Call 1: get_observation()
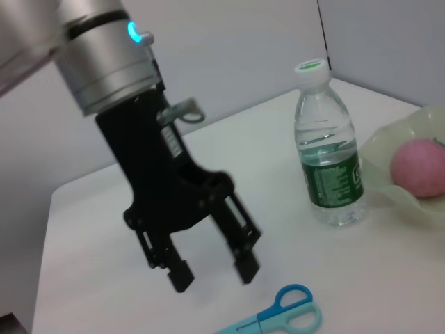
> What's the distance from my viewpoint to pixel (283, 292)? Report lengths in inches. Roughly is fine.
Approximately 16 inches.
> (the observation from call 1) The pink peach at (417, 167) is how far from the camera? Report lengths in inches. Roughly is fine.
Approximately 17 inches.
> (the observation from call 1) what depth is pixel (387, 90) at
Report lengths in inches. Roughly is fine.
Approximately 28 inches.
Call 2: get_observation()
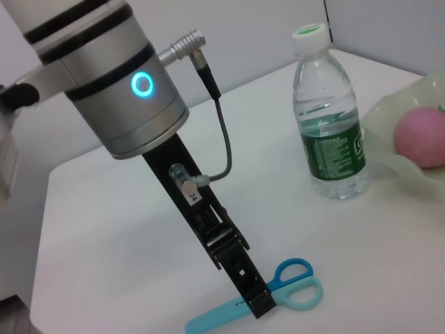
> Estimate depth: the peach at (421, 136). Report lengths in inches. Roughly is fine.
Approximately 17 inches.
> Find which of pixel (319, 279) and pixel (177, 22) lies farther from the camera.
Pixel (177, 22).
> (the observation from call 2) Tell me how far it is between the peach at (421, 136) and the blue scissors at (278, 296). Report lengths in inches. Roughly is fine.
Approximately 8 inches.
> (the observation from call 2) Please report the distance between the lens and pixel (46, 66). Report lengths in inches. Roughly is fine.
Approximately 9 inches.
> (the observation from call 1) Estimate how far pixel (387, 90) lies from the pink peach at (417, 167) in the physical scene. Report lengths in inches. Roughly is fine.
Approximately 13 inches.
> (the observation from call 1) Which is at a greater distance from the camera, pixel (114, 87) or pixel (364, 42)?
Pixel (364, 42).
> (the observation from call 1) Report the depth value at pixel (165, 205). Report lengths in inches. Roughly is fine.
Approximately 13 inches.
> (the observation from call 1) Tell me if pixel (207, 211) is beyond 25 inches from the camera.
Nope.
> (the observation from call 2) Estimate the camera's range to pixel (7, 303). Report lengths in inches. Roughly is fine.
Approximately 66 inches.
